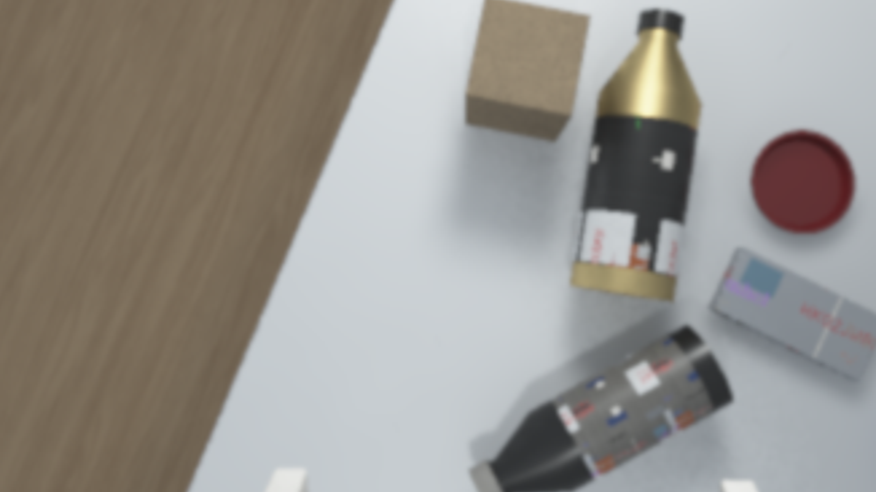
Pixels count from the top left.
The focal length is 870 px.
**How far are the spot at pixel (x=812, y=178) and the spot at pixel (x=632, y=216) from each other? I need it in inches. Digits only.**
6

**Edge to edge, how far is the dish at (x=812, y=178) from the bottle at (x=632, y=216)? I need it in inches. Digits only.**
2

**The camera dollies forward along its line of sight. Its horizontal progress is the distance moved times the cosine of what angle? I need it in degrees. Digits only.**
87

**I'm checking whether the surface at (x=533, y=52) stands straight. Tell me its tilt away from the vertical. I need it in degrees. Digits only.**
90

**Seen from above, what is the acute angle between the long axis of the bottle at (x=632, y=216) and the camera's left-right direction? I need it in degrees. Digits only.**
81

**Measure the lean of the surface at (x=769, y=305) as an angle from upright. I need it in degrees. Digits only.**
90

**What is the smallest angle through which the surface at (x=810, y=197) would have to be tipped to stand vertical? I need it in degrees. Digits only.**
90

